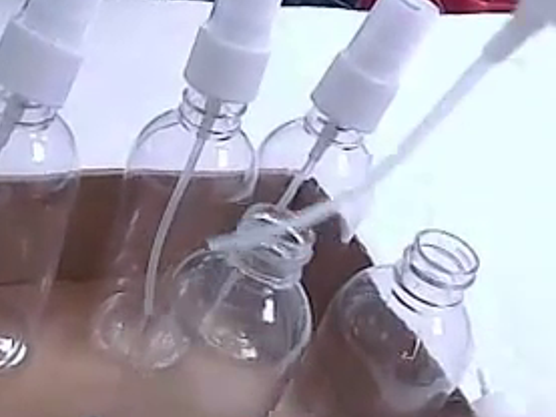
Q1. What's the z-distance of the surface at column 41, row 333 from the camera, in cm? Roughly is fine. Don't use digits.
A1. Thirty-four centimetres

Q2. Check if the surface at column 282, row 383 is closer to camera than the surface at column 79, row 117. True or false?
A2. True

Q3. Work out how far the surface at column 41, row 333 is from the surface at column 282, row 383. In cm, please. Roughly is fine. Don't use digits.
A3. Twelve centimetres

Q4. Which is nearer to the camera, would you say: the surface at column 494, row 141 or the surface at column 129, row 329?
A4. The surface at column 129, row 329

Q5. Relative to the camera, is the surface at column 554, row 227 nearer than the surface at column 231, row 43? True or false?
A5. False

